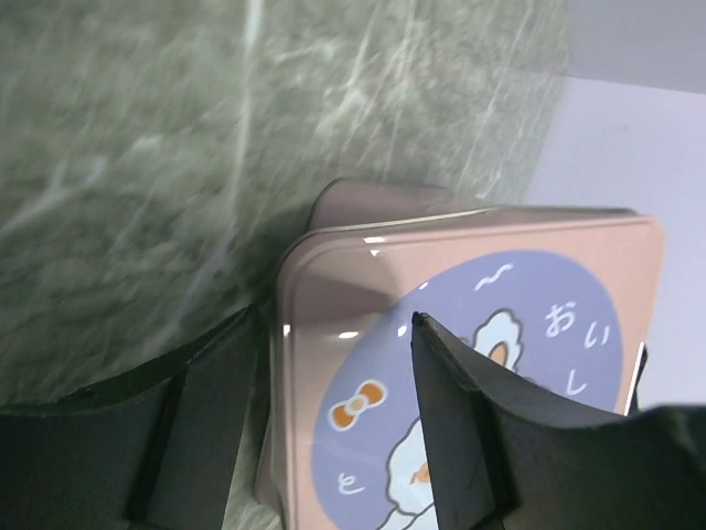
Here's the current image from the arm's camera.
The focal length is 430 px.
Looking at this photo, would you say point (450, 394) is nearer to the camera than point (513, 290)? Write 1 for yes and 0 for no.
1
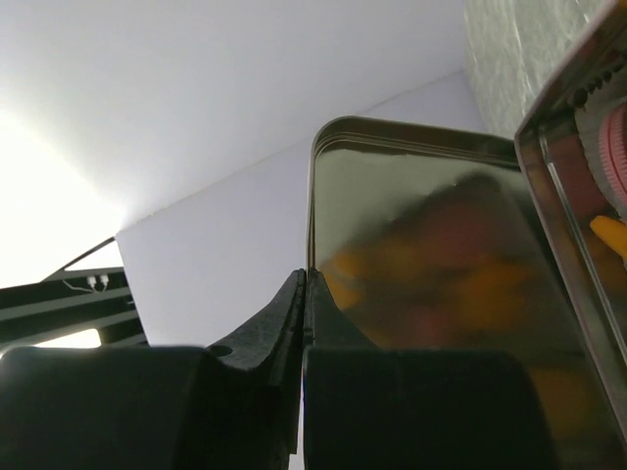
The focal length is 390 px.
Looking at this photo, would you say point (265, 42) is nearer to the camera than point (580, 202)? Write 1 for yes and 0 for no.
0
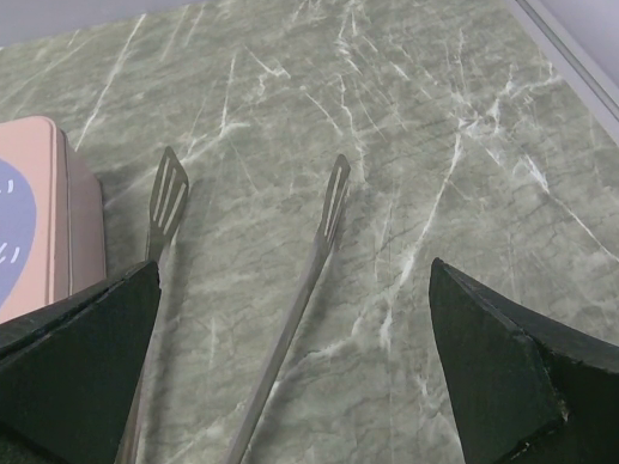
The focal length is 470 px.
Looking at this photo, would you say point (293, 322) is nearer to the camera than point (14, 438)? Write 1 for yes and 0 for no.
0
